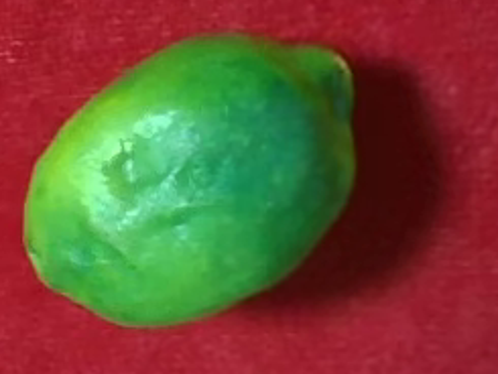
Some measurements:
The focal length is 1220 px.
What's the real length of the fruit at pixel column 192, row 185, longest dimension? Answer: Somewhere around 8.5 centimeters.
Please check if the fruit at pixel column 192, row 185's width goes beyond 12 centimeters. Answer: no
